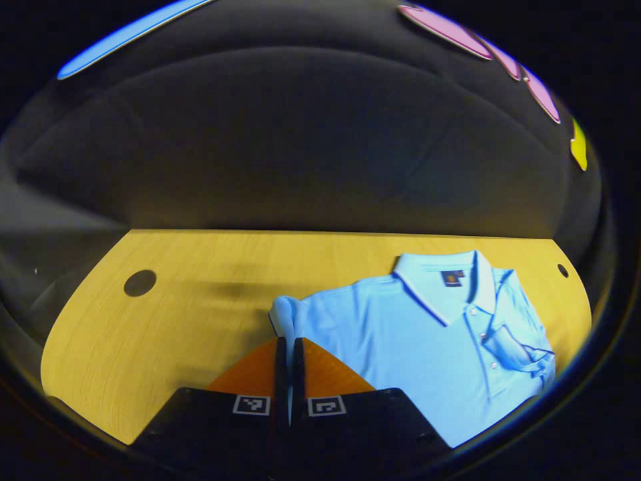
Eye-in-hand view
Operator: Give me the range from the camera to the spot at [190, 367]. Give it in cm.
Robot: 14
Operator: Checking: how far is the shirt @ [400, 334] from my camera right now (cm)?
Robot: 18
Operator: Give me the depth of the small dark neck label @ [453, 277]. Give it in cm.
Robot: 24
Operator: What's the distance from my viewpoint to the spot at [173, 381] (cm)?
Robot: 12
